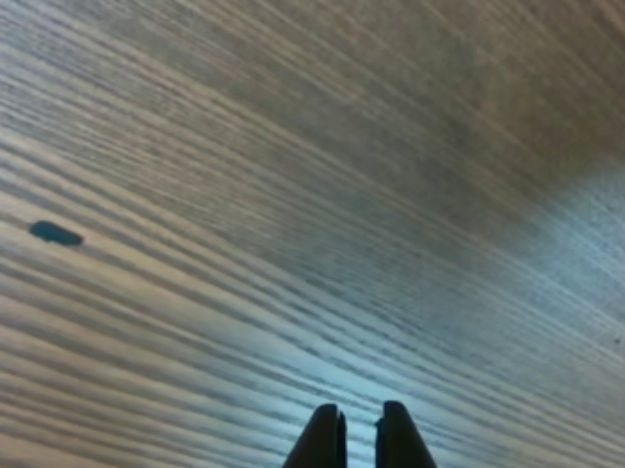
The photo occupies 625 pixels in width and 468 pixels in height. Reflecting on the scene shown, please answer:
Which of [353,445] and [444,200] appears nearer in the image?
[444,200]

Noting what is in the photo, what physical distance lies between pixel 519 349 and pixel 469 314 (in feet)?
0.111

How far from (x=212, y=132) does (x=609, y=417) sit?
22.9 cm

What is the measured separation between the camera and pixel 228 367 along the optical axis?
0.645ft

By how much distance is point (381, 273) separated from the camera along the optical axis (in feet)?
0.632

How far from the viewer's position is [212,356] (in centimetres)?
19.3

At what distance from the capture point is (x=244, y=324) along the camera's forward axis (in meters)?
0.190

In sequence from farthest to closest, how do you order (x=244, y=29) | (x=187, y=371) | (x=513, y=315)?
(x=513, y=315) → (x=187, y=371) → (x=244, y=29)

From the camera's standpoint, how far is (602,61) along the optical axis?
0.568 feet

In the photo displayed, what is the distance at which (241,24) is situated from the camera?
14.6cm

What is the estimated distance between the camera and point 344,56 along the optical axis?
15.5cm

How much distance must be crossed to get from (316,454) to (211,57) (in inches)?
4.21

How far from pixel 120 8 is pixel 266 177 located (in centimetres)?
5.6

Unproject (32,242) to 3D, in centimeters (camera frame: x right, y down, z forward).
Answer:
(-7.4, 0.2, 16.2)

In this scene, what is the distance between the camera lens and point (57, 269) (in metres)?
0.167

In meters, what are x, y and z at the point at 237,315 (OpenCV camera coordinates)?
(-0.023, 0.026, 0.187)

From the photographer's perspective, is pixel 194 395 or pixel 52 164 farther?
pixel 194 395

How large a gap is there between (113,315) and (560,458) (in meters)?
0.218

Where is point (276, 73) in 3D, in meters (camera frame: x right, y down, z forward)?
(-0.009, -0.042, 0.154)

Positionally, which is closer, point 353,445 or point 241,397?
point 241,397

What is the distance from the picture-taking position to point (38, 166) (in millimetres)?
152

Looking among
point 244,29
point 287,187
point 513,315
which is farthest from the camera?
point 513,315

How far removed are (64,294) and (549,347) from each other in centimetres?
18.0
